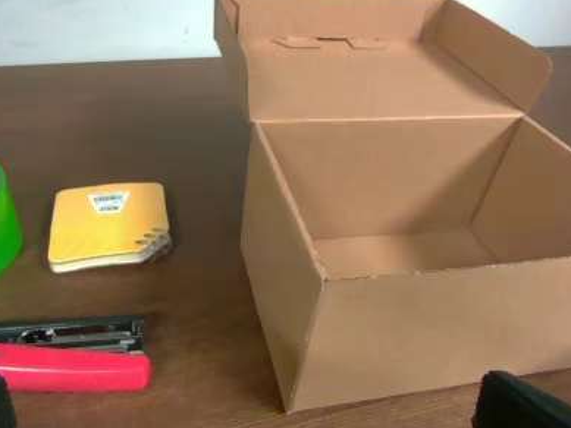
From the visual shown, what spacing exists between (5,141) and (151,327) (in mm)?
252

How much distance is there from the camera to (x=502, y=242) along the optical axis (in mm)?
353

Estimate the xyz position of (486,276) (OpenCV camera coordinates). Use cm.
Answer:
(8.5, 2.7, 20.7)

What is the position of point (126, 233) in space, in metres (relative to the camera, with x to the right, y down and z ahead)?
(-0.107, 0.013, 0.315)

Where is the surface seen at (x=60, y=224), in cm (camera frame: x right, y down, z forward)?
(-15.4, 0.8, 31.5)

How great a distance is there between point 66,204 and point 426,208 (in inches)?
10.38

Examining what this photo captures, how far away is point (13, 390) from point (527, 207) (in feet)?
1.089

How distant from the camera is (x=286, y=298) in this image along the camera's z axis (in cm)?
23.2

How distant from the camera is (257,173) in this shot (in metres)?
0.273

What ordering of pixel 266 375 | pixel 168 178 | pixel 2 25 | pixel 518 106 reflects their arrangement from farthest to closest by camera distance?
1. pixel 2 25
2. pixel 168 178
3. pixel 518 106
4. pixel 266 375

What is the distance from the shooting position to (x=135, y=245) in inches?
12.12

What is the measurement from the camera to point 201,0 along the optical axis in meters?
0.567

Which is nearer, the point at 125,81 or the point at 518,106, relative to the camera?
the point at 518,106

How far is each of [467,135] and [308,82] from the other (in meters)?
0.112

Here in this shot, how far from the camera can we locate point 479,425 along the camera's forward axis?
98mm

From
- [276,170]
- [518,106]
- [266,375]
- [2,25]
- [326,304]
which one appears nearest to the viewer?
[326,304]

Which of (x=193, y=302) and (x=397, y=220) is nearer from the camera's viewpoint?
(x=193, y=302)

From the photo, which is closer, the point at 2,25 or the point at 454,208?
the point at 454,208

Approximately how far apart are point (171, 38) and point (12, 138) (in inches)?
9.69

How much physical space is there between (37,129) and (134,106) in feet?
0.322

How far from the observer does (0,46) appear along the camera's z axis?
1.692ft

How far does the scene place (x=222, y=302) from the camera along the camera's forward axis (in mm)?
301

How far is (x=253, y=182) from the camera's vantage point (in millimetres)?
287
